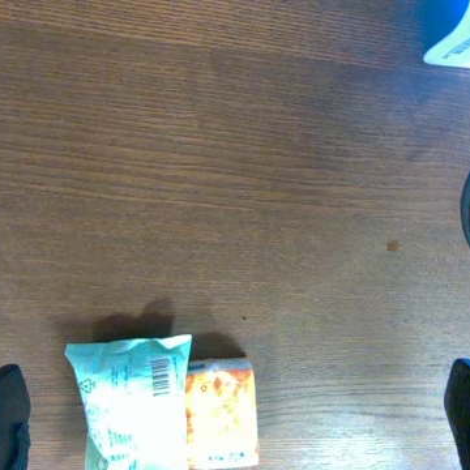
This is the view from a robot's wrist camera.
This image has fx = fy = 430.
Which edge of the barcode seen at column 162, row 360, left or right as the camera sees it, should a person grab to hold it at the end nearest the gripper?
Right
One statement says the teal packet seen at column 129, row 371 is right of the image centre; another says it is left. Which should be accepted, the first or the second?
The second
If the camera rolled a full turn around its lens axis, which side of the image would the barcode be on, left or right?
Left
A card covers exactly one half of the image, right or left. Which half must it be if the teal packet seen at column 129, row 371 is hidden?
Left
